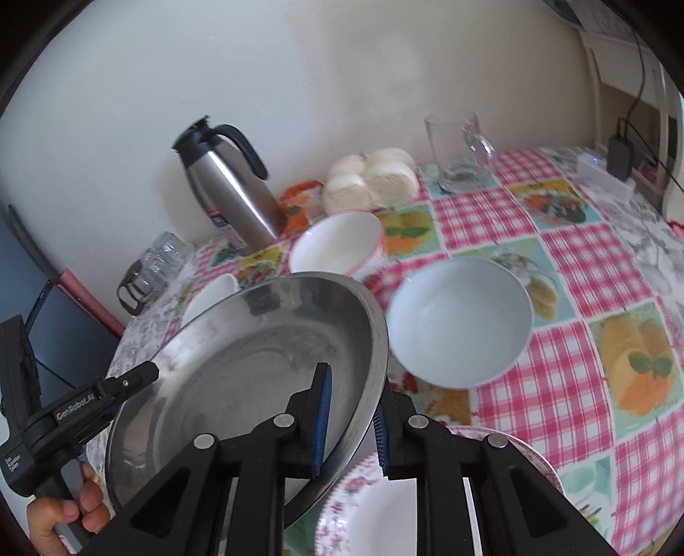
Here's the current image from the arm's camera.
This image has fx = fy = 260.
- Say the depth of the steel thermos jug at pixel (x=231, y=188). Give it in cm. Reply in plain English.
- The steel thermos jug at pixel (x=231, y=188) is at a depth of 39.2 centimetres.
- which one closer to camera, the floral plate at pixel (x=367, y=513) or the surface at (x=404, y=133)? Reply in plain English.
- Comparing the floral plate at pixel (x=367, y=513) and the surface at (x=404, y=133), the smaller distance from the camera belongs to the floral plate at pixel (x=367, y=513).
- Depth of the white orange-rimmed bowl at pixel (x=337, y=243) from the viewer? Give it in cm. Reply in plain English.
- Looking through the camera, the white orange-rimmed bowl at pixel (x=337, y=243) is about 33.1 centimetres away.
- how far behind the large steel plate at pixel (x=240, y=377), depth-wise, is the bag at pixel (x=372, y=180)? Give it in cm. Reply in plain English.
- The distance from the camera to the bag at pixel (x=372, y=180) exceeds that to the large steel plate at pixel (x=240, y=377) by 16.3 centimetres.
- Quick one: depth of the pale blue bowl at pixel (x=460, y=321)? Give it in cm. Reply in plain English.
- Looking through the camera, the pale blue bowl at pixel (x=460, y=321) is about 20.8 centimetres away.
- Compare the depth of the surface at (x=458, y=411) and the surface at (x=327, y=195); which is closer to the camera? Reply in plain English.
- In this photo, of the surface at (x=458, y=411) and the surface at (x=327, y=195), the one closer to the camera is the surface at (x=458, y=411).
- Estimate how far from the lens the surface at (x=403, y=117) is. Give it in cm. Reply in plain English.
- Along the camera's viewing axis, the surface at (x=403, y=117) is 40.8 centimetres out.
